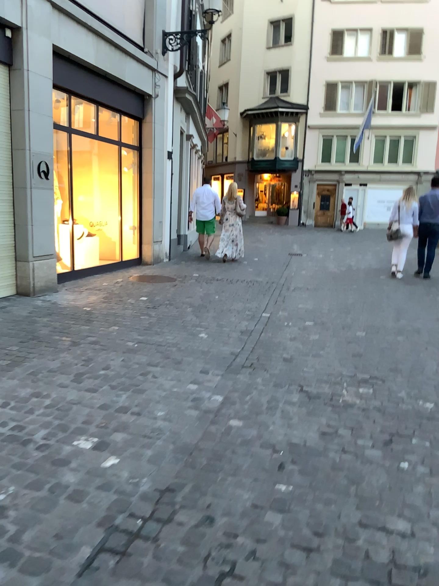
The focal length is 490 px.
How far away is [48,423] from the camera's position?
2.81 meters

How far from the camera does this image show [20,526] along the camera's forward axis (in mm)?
1953

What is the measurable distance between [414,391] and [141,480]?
206 cm

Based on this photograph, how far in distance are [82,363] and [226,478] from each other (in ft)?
6.02

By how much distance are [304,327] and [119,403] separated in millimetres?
2418

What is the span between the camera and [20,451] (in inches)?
98.5

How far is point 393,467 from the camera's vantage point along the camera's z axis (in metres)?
2.43

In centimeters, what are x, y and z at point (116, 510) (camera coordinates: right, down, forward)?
(-44, 96, 208)

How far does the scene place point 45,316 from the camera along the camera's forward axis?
495 centimetres

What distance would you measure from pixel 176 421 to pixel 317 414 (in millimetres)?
880

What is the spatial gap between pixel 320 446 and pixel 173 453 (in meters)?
0.79

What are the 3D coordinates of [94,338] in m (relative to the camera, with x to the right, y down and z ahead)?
(-1.13, 0.47, 4.39)

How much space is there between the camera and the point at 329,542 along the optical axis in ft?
6.18

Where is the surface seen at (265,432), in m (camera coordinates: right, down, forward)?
(0.27, 0.84, 2.79)

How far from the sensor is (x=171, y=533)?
195 cm

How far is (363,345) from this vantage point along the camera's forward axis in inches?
173

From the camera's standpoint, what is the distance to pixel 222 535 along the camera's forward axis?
193 centimetres
